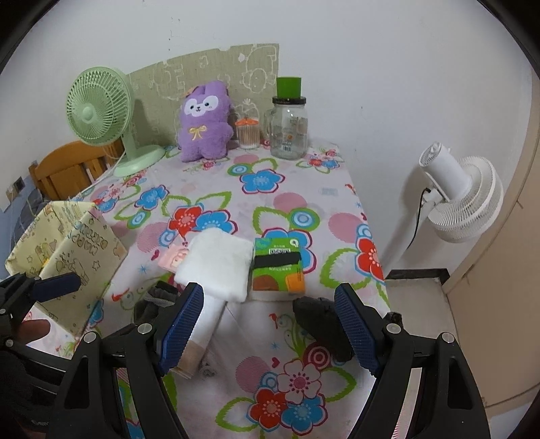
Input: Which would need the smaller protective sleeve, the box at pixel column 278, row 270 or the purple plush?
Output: The box.
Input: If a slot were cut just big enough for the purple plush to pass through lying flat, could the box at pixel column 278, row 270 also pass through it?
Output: Yes.
